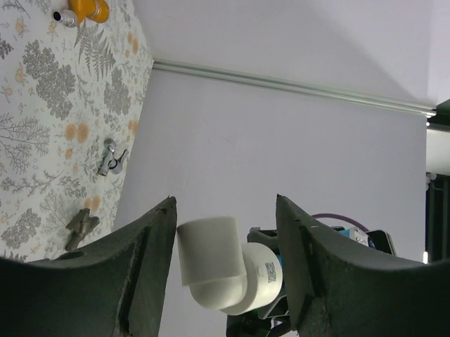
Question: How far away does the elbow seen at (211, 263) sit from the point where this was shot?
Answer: Roughly 5 in.

